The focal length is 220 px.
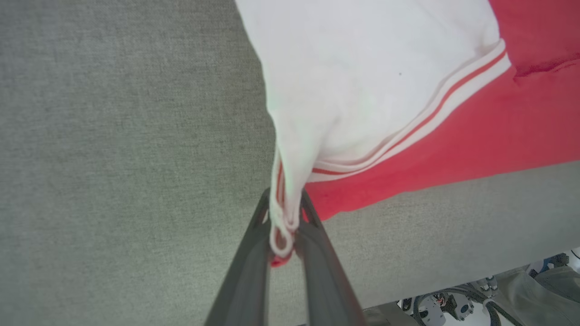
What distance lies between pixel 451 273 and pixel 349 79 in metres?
0.206

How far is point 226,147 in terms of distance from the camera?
138mm

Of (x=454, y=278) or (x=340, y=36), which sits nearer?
(x=340, y=36)

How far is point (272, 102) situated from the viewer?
12.0 centimetres

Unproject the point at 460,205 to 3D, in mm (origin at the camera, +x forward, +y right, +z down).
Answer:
(182, 143, 41)

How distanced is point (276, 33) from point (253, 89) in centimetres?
3.4

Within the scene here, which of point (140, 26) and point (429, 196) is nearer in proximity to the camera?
point (140, 26)

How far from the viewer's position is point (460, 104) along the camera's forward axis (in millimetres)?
143

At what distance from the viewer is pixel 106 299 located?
0.495 ft

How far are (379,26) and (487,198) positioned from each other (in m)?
0.175

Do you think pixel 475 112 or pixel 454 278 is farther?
pixel 454 278

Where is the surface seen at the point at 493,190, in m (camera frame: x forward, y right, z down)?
(0.185, 0.176, 0.029)

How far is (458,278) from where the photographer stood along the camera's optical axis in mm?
205

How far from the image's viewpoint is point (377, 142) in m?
0.137

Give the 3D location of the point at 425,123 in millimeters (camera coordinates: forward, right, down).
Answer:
(141, 87, -21)

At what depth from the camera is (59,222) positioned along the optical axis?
5.21 inches

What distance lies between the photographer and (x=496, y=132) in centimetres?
15.5

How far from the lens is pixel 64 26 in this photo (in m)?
0.108

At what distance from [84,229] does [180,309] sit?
89 millimetres

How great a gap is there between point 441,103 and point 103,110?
20.3 cm

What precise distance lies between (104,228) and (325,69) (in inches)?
6.62
